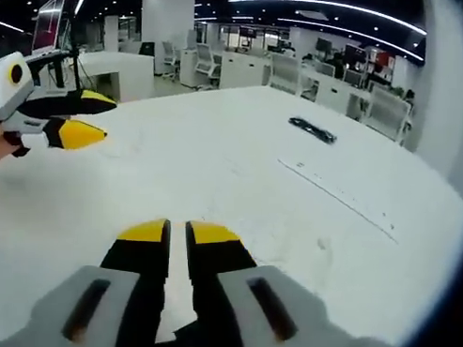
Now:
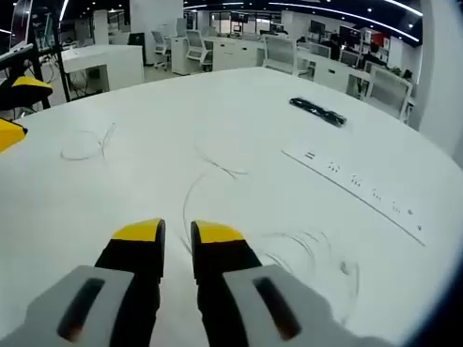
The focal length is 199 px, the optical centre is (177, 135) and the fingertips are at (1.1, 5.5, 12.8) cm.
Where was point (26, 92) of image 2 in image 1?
[93, 104]
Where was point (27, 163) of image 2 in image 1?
[56, 160]
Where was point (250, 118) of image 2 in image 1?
[255, 134]
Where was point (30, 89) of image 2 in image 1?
[97, 102]
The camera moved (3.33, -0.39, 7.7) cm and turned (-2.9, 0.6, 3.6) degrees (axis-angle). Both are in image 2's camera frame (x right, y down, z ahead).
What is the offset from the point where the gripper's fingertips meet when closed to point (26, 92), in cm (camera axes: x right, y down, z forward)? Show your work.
In image 1: (93, 104)
Lens distortion: too large to triangulate
Depth by eye ≈ 14.9 cm
Right of the camera ≈ -14.7 cm
Down from the camera ≈ -4.2 cm
From the fingertips = (right, down, depth) - fingertips = (-14.7, -4.2, 14.9) - (1.1, 5.5, 12.8) = (-15.8, -9.7, 2.1) cm
Between the fingers? no
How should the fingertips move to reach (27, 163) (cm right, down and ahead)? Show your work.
In image 1: (56, 160)
Lens distortion: too large to triangulate
Depth by eye ≈ 23.8 cm
Right of the camera ≈ -22.9 cm
Down from the camera ≈ 4.3 cm
From the fingertips = (right, down, depth) - fingertips = (-22.9, 4.3, 23.8) - (1.1, 5.5, 12.8) = (-24.0, -1.2, 11.0) cm
Between the fingers? no
